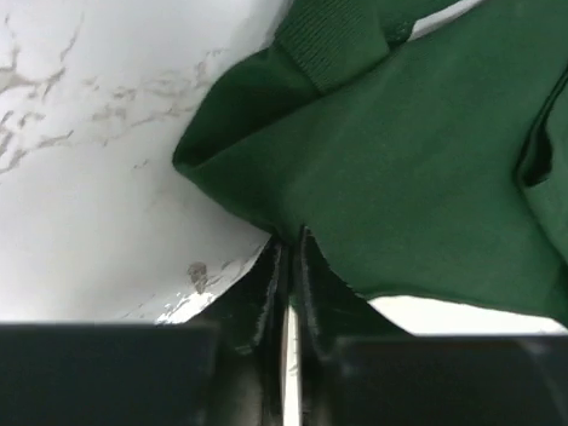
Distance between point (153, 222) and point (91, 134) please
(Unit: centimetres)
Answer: About 2.8 cm.
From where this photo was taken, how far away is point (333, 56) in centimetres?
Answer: About 13.5 cm.
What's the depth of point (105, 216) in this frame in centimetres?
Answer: About 12.0 cm.
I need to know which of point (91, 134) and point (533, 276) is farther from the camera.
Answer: Point (533, 276).
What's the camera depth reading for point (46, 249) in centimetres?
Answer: About 11.5 cm.
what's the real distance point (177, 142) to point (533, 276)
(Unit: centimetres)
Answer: About 19.3 cm.
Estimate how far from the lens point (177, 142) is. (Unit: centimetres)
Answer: About 12.3 cm.
